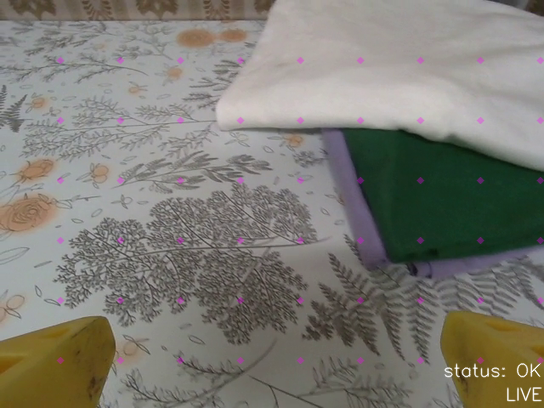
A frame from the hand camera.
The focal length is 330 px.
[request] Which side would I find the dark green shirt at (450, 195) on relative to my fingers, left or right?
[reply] Right
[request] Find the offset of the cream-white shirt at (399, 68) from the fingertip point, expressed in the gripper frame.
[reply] 3.2 inches to the right, 2.4 inches up, 6.4 inches forward
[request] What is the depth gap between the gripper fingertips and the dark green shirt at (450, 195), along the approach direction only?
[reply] 4.5 inches
